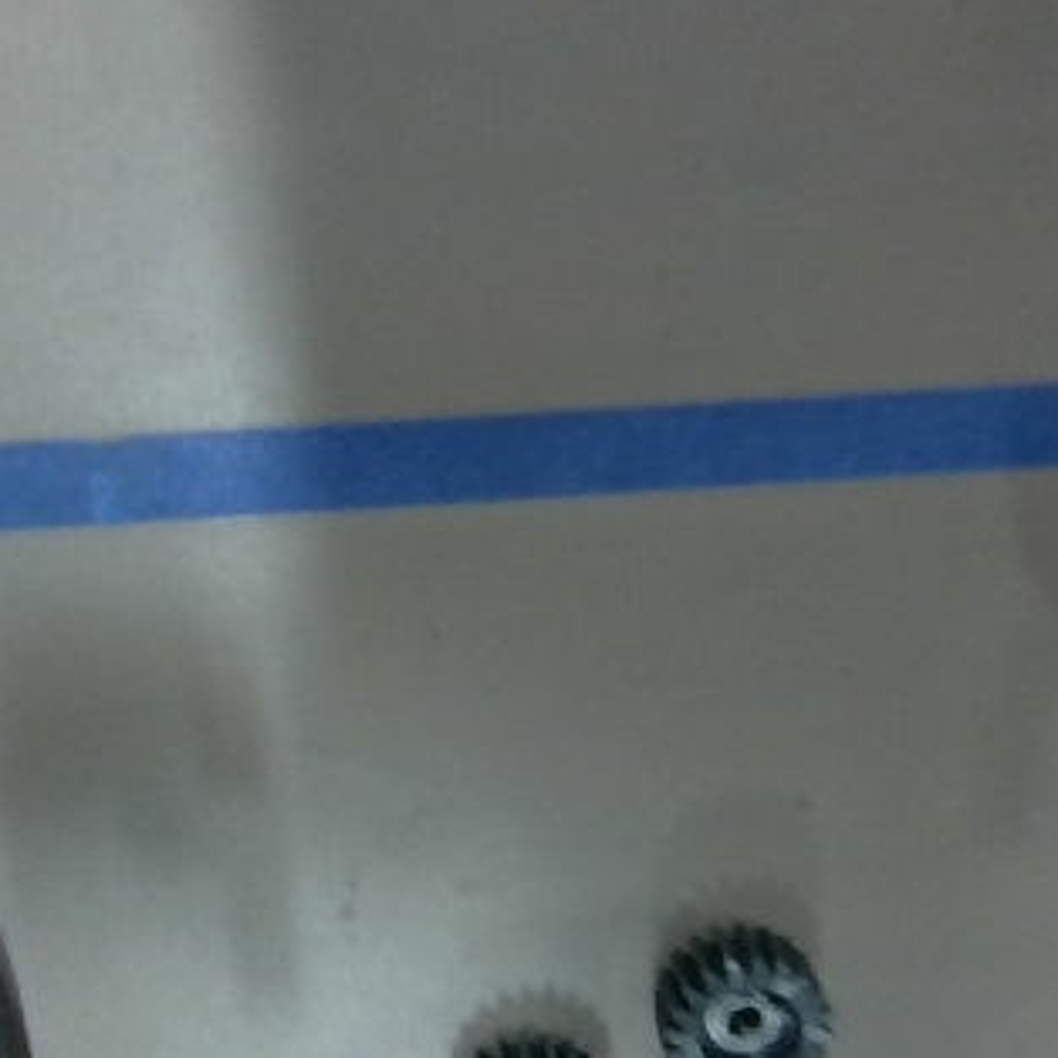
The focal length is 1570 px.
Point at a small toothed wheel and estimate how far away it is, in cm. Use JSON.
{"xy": [741, 1005], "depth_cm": 20.0}
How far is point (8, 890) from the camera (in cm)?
19.4
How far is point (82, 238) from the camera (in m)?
0.171
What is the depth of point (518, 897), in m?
0.200
